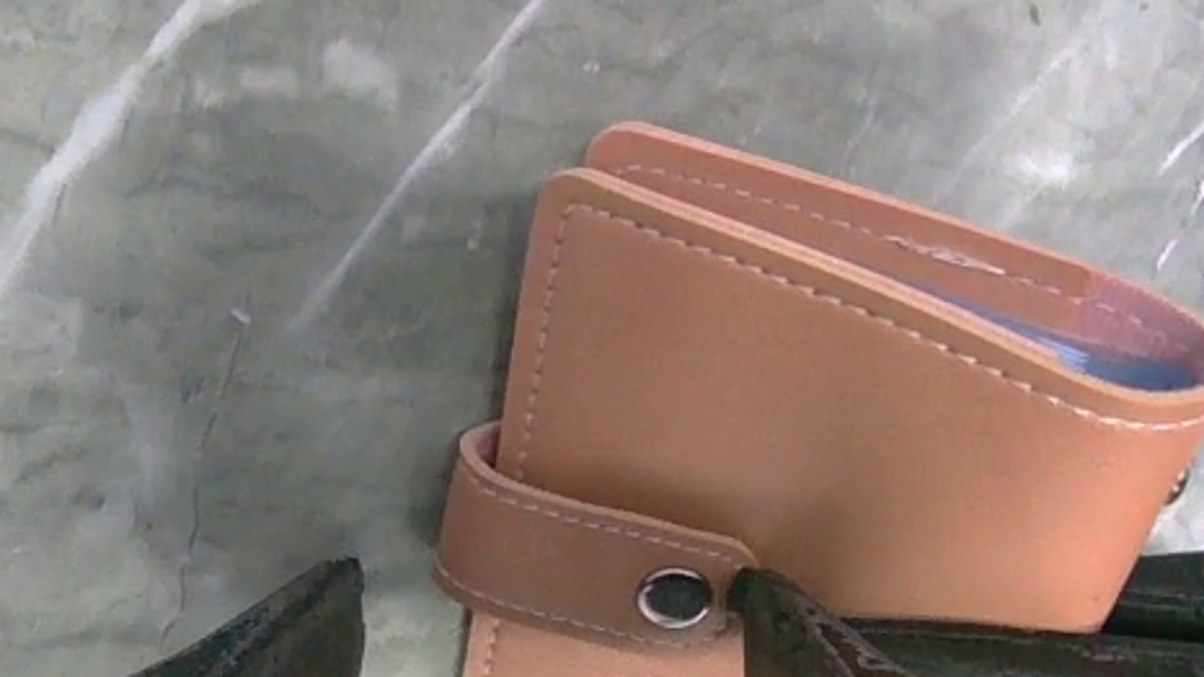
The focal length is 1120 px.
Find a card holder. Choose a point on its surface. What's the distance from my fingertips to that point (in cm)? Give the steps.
Where the fingertips would meet: at (550, 587), depth ≈ 14.9 cm
Card holder: at (825, 476), depth ≈ 13.1 cm
Forward = object depth - fingertip depth = 13.1 - 14.9 = -1.8 cm
Right of the fingertips ≈ 3.3 cm
Down from the fingertips ≈ -1.5 cm
Total distance = sqrt(forward^2 + right^2 + down^2) = sqrt((-1.8)^2 + 3.3^2 + (-1.5)^2) = 4.0 cm
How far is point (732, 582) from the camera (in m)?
0.140
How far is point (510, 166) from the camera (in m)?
0.134
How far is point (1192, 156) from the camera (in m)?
0.185
